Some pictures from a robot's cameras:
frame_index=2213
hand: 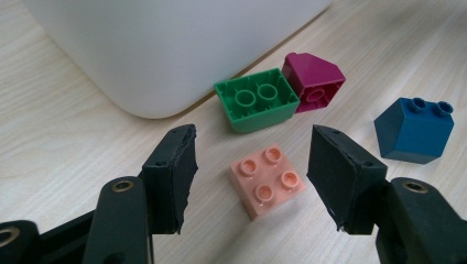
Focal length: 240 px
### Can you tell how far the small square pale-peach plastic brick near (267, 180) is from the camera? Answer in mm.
130

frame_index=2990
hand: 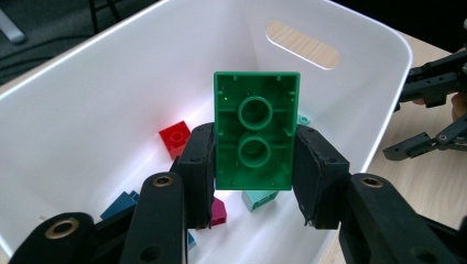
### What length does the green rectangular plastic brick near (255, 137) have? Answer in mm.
50

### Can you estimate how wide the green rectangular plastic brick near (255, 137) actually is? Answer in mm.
33

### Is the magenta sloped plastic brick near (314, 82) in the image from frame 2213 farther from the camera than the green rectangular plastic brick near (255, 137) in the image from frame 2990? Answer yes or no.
Yes

